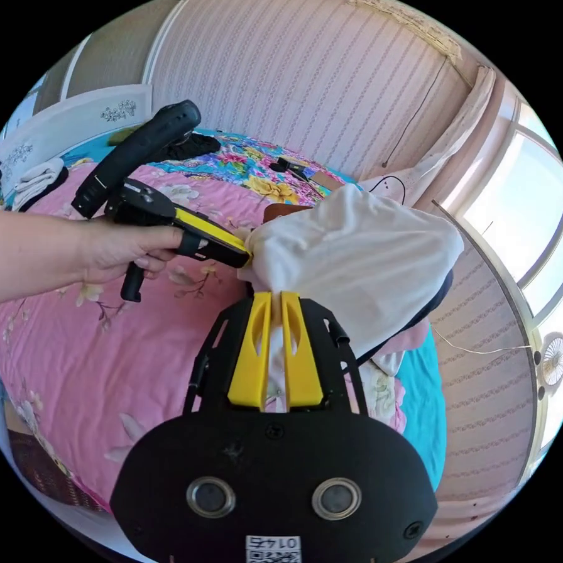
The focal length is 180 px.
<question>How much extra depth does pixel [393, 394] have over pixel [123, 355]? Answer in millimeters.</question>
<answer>Approximately 122 mm.</answer>
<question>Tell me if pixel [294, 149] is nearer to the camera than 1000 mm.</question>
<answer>no</answer>
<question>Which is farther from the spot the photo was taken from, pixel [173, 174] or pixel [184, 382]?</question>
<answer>Pixel [173, 174] lies farther out.</answer>
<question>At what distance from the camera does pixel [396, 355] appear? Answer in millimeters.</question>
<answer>Around 342 mm.</answer>
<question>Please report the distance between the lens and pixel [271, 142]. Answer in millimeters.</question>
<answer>Close to 1387 mm.</answer>
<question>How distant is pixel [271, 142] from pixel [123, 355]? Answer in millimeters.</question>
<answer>It's about 1866 mm.</answer>
